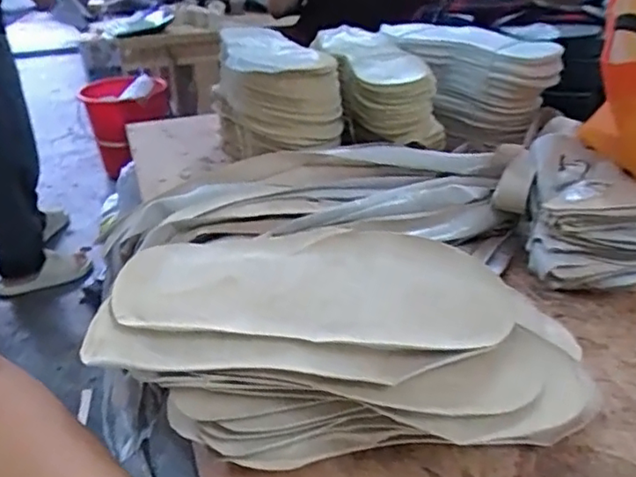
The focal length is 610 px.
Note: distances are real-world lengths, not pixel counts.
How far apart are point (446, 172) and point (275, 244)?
0.25m

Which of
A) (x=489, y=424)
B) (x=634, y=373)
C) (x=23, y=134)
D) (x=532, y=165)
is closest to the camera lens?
(x=489, y=424)

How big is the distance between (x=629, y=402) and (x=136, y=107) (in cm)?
219.4

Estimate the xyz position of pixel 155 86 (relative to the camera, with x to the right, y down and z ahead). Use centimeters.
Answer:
(-66.8, -62.2, 248.2)

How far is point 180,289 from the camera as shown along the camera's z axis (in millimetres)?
394

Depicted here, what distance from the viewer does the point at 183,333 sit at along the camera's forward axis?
0.37 metres

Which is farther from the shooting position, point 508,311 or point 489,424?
point 508,311

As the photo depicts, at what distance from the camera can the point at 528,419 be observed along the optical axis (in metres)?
0.31

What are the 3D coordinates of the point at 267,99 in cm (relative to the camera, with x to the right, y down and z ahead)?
(-5.2, -14.5, 62.7)

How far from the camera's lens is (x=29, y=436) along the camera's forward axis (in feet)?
1.03

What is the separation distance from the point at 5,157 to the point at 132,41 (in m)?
0.45

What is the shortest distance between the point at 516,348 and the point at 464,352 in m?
0.03

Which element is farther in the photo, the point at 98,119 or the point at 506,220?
the point at 98,119

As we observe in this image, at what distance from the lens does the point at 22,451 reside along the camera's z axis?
0.31 meters

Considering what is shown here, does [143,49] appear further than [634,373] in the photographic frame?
Yes

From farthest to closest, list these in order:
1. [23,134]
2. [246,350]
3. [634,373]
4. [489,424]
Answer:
1. [23,134]
2. [634,373]
3. [246,350]
4. [489,424]

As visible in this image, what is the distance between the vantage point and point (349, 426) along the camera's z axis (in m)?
0.37

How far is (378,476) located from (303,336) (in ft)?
0.32

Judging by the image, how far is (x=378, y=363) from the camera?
1.122 ft

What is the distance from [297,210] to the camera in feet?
1.84

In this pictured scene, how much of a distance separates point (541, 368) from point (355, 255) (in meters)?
0.13

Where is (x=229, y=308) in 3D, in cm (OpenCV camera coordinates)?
(-5.6, 4.4, 38.1)

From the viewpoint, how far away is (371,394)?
32.8cm
